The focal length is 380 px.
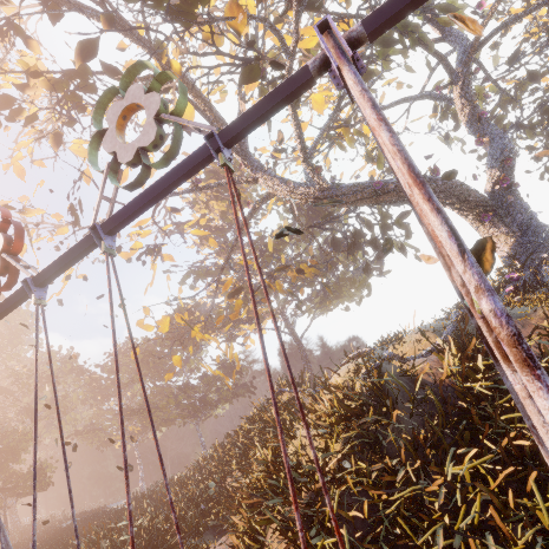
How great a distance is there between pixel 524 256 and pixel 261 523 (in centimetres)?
1348

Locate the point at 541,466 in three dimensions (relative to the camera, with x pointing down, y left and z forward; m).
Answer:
(3.32, -4.52, 6.55)

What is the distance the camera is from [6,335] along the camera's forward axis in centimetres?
4060

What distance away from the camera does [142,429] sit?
4745 centimetres

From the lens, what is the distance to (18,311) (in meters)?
41.7

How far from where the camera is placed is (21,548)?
25627 millimetres

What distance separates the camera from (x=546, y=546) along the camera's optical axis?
585cm

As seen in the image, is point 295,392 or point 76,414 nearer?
point 295,392

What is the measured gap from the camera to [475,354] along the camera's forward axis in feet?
28.2

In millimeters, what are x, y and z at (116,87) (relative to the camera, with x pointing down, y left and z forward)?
(-1795, 1558, 3728)

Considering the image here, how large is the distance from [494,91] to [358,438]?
25.7 metres

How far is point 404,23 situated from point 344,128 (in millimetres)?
6808

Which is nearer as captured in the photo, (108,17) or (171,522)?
(108,17)

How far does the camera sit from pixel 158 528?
15.3 meters

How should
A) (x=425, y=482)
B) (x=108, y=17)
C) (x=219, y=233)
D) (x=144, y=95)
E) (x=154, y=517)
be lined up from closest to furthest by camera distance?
(x=144, y=95)
(x=425, y=482)
(x=108, y=17)
(x=154, y=517)
(x=219, y=233)

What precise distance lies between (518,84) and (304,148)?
1196 inches

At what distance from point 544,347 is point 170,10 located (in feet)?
42.1

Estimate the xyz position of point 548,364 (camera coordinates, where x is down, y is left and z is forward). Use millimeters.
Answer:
(1959, -5775, 8354)

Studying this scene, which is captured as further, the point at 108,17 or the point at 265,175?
the point at 265,175

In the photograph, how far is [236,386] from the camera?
44.5 meters

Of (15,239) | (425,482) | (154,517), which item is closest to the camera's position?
(15,239)

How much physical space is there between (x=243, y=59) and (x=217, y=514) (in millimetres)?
17903

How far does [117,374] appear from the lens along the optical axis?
2.75 m
